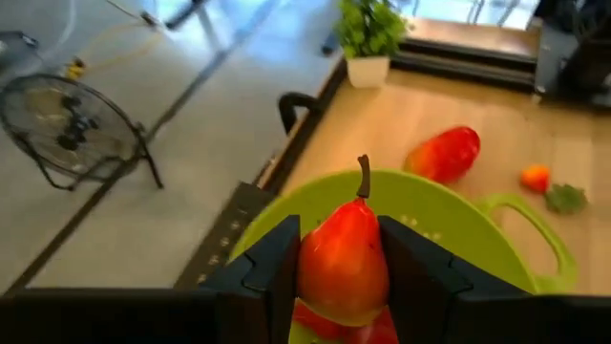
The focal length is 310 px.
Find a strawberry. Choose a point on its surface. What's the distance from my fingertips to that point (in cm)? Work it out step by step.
Where the fingertips would meet: at (336, 229), depth ≈ 11.0 cm
Strawberry: at (536, 175), depth ≈ 39.3 cm
Forward = object depth − fingertip depth = 39.3 − 11.0 = 28.3 cm
Right of the fingertips ≈ 28.3 cm
Down from the fingertips ≈ -1.9 cm
Total distance = √(forward² + right² + down²) = √(28.3² + 28.3² + (-1.9)²) = 40.1 cm
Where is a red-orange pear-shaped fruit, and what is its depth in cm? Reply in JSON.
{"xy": [342, 270], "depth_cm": 8.6}
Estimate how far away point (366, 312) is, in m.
0.087
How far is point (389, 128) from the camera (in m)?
0.494
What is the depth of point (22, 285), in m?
1.326
